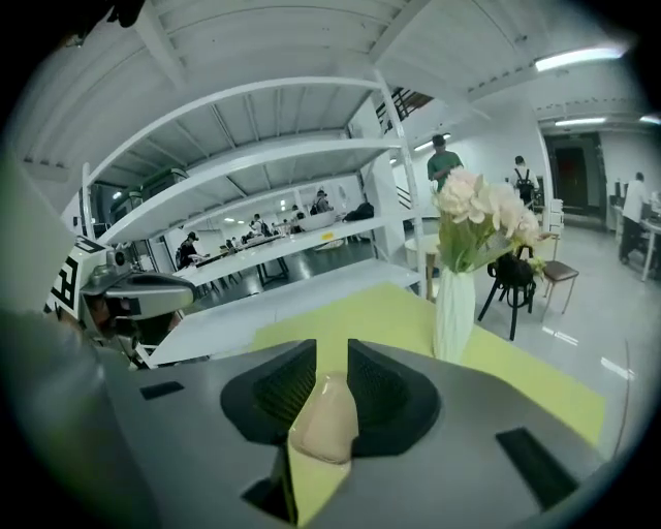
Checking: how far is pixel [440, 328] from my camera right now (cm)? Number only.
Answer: 23.4
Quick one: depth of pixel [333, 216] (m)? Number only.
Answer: 1.036
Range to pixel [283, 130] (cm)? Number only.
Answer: 96.2
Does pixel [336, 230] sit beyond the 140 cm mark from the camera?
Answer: no
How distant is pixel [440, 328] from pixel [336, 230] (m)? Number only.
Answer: 0.593
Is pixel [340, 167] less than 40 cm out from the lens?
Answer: no
